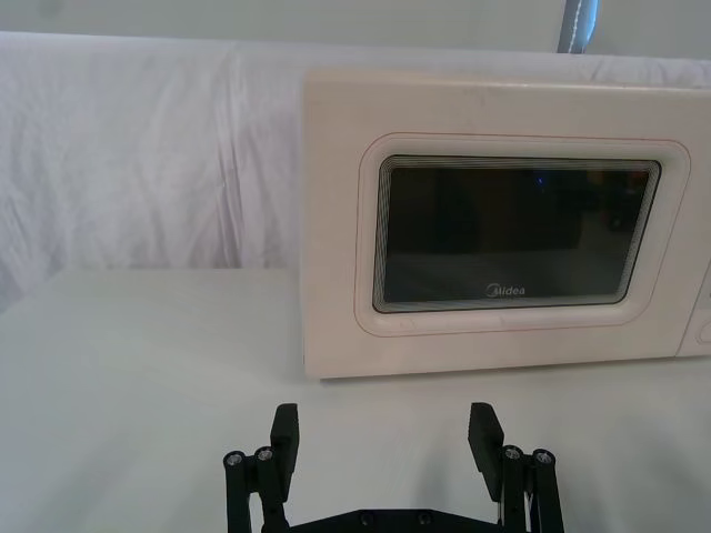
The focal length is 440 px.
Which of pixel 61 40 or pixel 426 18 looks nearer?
pixel 61 40

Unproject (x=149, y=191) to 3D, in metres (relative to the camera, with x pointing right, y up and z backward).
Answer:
(-0.306, 0.112, -0.641)

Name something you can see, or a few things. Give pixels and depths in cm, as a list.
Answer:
- cream microwave door [517,233]: 34.7 cm

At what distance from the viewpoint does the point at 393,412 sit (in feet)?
1.165

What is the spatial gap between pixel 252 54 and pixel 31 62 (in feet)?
0.936

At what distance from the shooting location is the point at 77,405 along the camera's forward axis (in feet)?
1.168

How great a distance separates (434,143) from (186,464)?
0.281 m

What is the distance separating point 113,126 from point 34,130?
0.104 meters

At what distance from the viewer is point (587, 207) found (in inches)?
13.64

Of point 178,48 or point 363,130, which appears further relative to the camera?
point 178,48

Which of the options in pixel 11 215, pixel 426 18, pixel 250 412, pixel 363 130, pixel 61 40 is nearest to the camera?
pixel 363 130

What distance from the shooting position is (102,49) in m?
0.576

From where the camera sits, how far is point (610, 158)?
328 mm

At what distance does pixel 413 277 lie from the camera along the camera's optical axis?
0.348 meters

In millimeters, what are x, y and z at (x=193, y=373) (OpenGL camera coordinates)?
(-151, -97, -401)

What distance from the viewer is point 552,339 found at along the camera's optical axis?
1.262 ft

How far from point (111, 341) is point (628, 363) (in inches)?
20.11

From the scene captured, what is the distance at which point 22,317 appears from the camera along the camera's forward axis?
482 millimetres
